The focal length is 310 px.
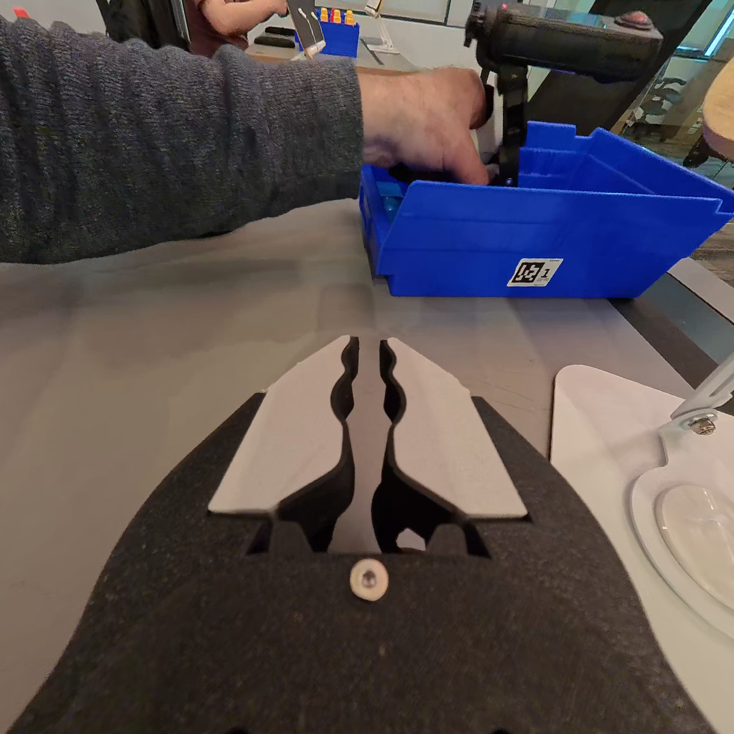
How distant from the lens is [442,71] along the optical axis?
234mm

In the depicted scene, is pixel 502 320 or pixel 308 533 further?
pixel 502 320

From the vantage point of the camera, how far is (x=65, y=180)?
195 mm

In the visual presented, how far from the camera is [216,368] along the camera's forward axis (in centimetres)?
21.9

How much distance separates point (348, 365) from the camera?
11.4cm

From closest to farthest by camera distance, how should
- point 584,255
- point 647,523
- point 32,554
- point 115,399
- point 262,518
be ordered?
point 262,518, point 32,554, point 647,523, point 115,399, point 584,255

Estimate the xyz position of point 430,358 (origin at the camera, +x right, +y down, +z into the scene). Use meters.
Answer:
(0.051, -0.007, 0.245)

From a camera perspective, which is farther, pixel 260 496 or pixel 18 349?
pixel 18 349

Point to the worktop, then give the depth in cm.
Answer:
(159, 357), 22.1 cm

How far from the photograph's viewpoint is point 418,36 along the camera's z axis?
11.542ft

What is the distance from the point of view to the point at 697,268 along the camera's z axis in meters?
0.383

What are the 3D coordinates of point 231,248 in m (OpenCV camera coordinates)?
(-0.141, -0.123, 0.320)

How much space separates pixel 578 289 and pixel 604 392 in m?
0.122

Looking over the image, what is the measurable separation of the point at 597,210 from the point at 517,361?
0.414 ft

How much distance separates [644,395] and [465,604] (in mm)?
271

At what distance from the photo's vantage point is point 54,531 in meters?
0.148

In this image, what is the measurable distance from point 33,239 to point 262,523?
282 mm

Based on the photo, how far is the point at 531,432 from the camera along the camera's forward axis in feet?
0.682
